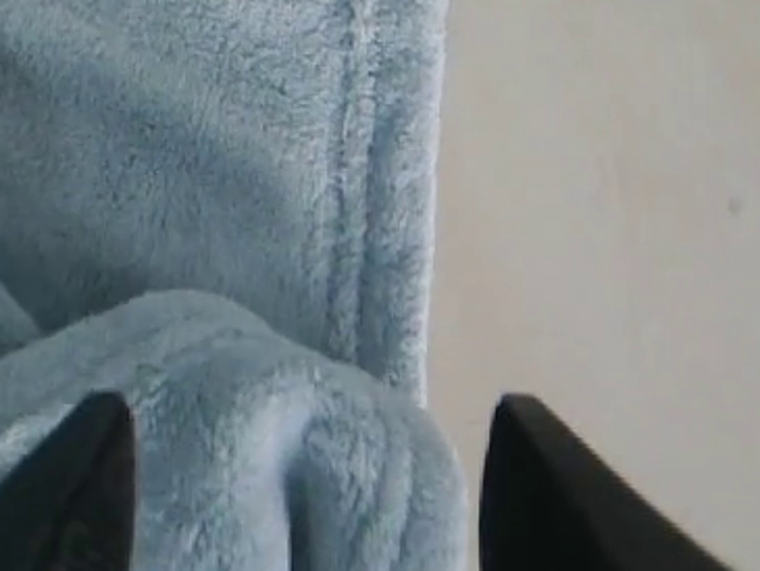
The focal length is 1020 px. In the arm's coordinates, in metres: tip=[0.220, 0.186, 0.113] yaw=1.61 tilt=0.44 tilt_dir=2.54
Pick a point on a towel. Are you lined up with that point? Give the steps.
Towel: at (121, 92)
Where the gripper would land: (171, 328)
Gap right in the picture: about -0.012 m
Gap up in the picture: about 0.054 m
Picture right, in the arm's axes = (cos(yaw), sin(yaw)) = (cos(1.61), sin(1.61)) = (-0.039, 0.999)
Picture up, in the arm's axes = (-sin(yaw), cos(yaw)) = (-0.999, -0.039)
Move = gap right * picture right + gap up * picture up = -0.012 * (-0.039, 0.999) + 0.054 * (-0.999, -0.039) = (-0.053, -0.014) m
Goal = tip + move = (0.220, 0.186) + (-0.053, -0.014) = (0.167, 0.172) m
Length of the move = sqrt((-0.053)^2 + (-0.014)^2) = 0.055 m
Lined up (within 0.02 m)? 0.055 >= 0.02, so no
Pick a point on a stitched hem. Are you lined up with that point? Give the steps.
Stitched hem: at (371, 53)
Where the gripper would land: (171, 328)
Gap right in the picture: about 0.047 m
Gap up in the picture: about 0.065 m
Picture right, in the arm's axes = (cos(yaw), sin(yaw)) = (cos(1.61), sin(1.61)) = (-0.039, 0.999)
Picture up, in the arm's axes = (-sin(yaw), cos(yaw)) = (-0.999, -0.039)
Move = gap right * picture right + gap up * picture up = 0.047 * (-0.039, 0.999) + 0.065 * (-0.999, -0.039) = (-0.067, 0.044) m
Goal = tip + move = (0.220, 0.186) + (-0.067, 0.044) = (0.153, 0.230) m
Length of the move = sqrt((-0.067)^2 + 0.044^2) = 0.080 m
Lined up (within 0.02 m)? 0.080 >= 0.02, so no
